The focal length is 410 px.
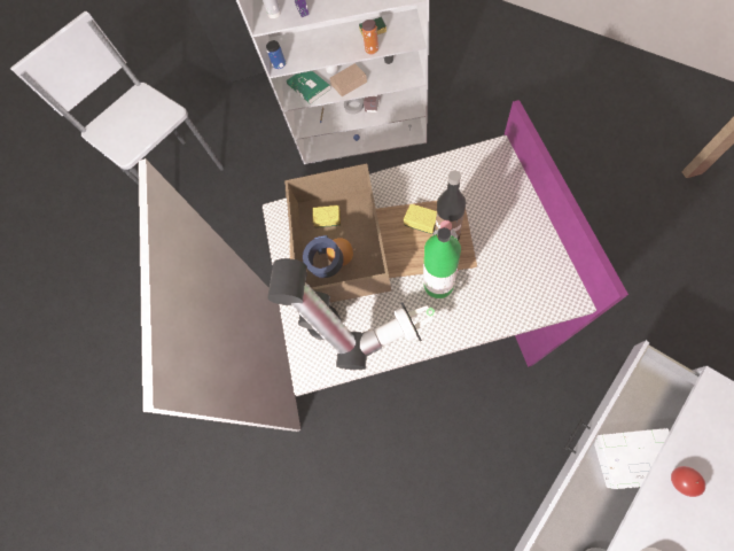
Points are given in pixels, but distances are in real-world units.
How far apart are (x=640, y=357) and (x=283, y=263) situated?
3.969ft

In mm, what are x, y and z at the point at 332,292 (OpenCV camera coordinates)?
(-98, 47, 1139)

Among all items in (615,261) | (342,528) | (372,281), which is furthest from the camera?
(615,261)

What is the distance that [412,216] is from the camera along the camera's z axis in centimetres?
124.8

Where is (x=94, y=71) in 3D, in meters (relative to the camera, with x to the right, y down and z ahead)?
(-1.351, -1.010, 2.012)

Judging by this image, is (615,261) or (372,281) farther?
(615,261)

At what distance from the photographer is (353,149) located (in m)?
2.426

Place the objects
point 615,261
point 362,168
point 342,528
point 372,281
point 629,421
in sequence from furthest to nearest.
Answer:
point 615,261
point 342,528
point 629,421
point 362,168
point 372,281

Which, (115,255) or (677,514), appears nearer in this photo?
(677,514)

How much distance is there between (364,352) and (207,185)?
191.2 centimetres

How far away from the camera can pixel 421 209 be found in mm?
1253

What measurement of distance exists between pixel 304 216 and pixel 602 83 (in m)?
2.139

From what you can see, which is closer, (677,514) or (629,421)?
(677,514)

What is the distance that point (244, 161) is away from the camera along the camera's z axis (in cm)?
250.6

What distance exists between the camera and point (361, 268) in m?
1.241

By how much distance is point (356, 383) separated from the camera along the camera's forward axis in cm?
189.7

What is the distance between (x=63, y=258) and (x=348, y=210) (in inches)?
79.74

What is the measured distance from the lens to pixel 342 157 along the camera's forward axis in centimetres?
242.3

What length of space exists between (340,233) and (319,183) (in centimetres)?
17.2

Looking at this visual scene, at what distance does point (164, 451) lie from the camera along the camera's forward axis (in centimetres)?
188.4

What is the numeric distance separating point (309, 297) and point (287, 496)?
1259 millimetres

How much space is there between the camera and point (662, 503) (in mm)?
1161

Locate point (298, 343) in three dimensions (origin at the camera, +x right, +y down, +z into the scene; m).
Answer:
(-0.198, 0.198, 1.175)
